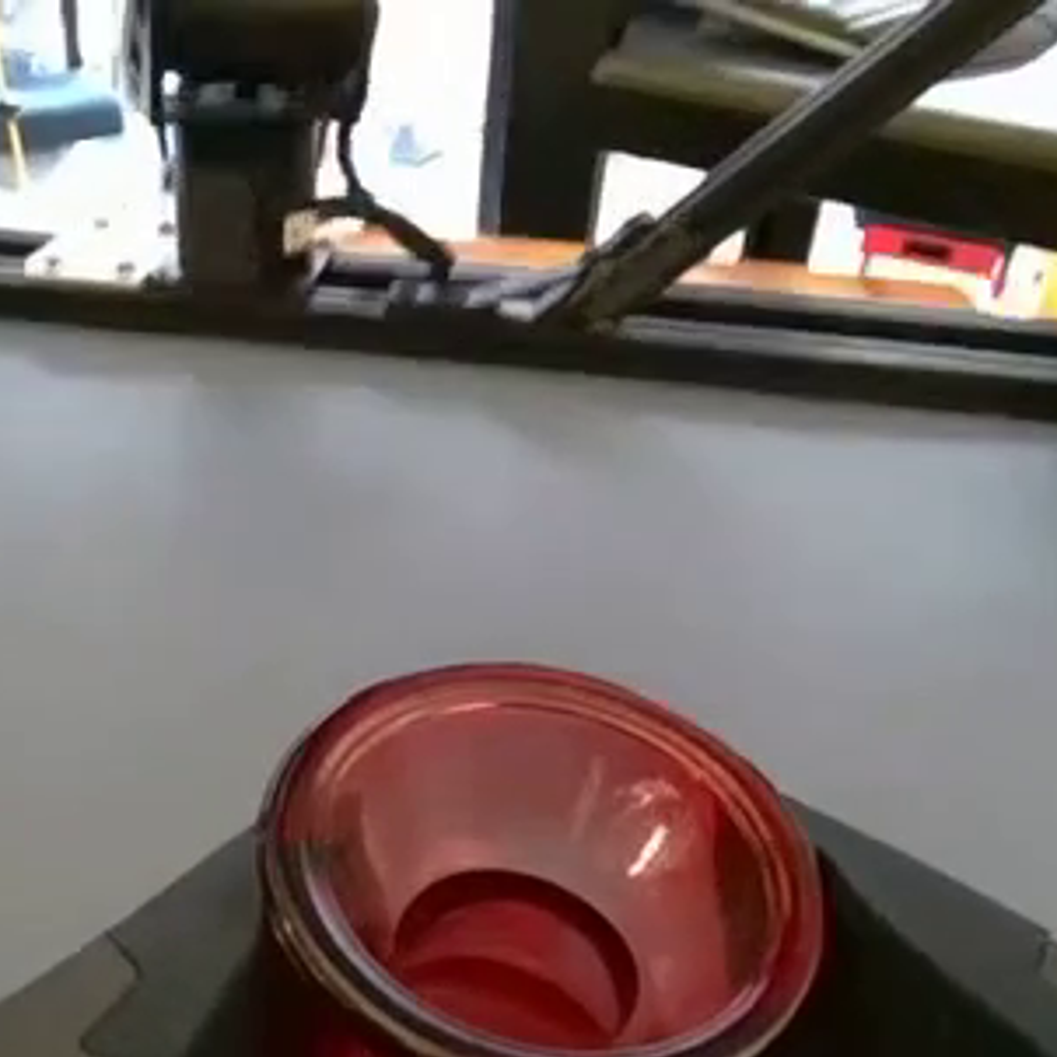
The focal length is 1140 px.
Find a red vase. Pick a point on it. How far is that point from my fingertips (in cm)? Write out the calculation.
Where the fingertips would meet: pixel (532, 840), depth ~ 11.0 cm
Red vase: pixel (544, 876), depth ~ 9.8 cm
Ahead = object depth - fingertip depth = 9.8 - 11.0 = -1.2 cm
Right of the fingertips ~ 0.0 cm
Down from the fingertips ~ 0.1 cm
Straight-line distance = sqrt(ahead**2 + right**2 + down**2) = sqrt((-1.2)**2 + 0.0**2 + 0.1**2) = 1.2 cm
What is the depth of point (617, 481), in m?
0.382
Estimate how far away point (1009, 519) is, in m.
0.378
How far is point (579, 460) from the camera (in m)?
0.392
